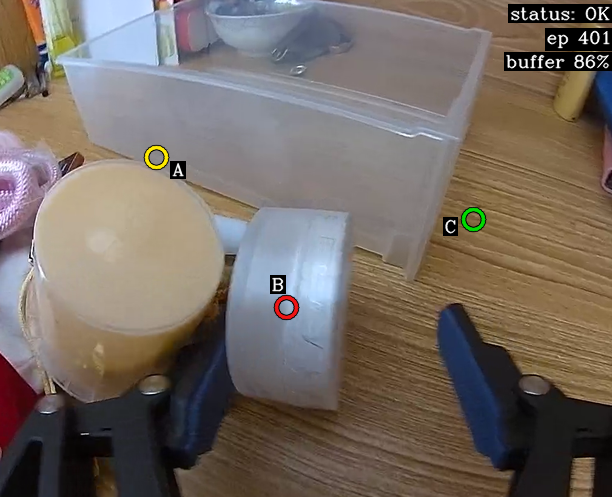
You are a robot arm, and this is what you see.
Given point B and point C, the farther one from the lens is point C.
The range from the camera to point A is 21.6 cm.
